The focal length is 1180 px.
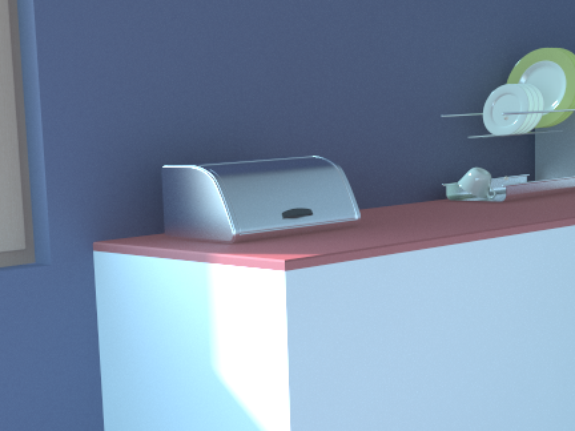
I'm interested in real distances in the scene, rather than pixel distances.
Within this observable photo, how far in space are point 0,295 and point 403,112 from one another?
4.15ft

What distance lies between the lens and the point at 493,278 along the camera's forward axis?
2.46 metres

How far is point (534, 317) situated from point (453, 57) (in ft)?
3.15

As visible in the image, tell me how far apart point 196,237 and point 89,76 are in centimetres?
41

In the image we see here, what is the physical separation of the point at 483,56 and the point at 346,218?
3.30 feet

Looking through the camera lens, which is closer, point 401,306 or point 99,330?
point 401,306

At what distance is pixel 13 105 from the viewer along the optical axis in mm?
2405

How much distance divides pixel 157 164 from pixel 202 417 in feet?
2.03

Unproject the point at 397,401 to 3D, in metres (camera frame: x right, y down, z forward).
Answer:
(0.21, 0.36, 2.27)

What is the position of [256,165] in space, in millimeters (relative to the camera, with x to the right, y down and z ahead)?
(-66, -103, 2489)

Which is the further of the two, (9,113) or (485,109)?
(485,109)

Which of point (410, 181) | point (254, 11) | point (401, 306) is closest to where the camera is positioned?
point (401, 306)

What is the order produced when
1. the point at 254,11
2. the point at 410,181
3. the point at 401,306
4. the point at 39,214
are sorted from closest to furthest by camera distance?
1. the point at 401,306
2. the point at 39,214
3. the point at 254,11
4. the point at 410,181

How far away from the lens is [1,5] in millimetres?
2380

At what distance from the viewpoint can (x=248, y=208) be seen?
2.39 m

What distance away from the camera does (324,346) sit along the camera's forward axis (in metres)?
2.13

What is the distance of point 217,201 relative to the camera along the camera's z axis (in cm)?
236

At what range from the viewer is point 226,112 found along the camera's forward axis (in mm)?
2736

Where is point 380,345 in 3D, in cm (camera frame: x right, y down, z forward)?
(17, 25, 223)

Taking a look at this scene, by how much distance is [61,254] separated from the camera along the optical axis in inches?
96.2

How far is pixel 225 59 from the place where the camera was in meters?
2.73

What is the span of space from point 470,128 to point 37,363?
1.48 m

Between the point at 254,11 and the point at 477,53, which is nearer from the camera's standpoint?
the point at 254,11
